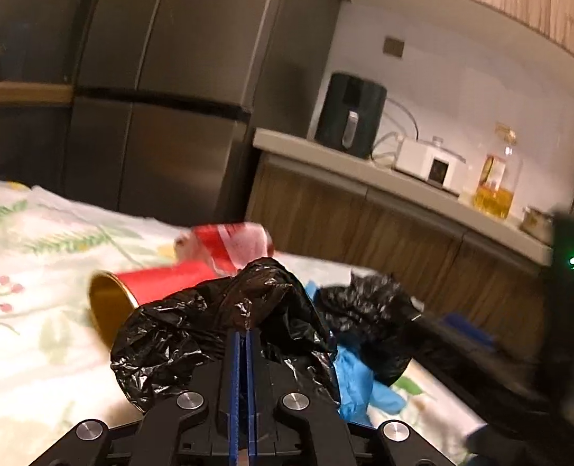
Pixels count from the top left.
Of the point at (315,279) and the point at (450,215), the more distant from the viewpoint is the point at (450,215).
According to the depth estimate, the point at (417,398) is 24.7 cm from the camera.
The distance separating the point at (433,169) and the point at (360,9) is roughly 83.7 cm.
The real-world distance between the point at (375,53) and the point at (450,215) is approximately 86.4 cm.
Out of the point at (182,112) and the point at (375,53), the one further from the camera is the point at (375,53).
